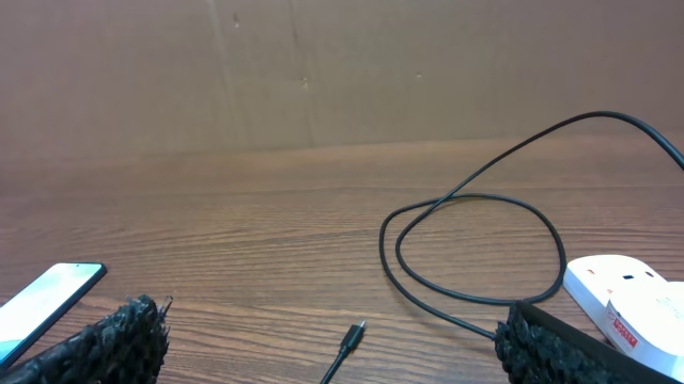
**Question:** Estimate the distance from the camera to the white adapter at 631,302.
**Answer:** approximately 23.9 cm

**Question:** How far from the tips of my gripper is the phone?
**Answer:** approximately 41.4 cm

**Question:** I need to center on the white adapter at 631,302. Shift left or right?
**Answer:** right

